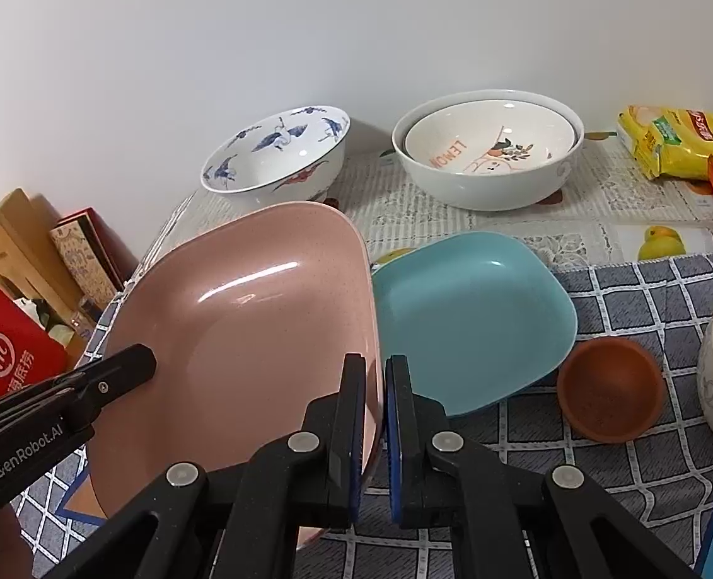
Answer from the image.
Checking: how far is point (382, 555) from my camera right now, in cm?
19.0
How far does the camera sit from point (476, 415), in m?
0.237
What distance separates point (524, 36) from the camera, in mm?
353
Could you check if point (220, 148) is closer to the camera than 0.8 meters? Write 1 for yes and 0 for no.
1
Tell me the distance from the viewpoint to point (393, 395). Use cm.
9.6
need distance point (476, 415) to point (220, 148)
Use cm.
41.9
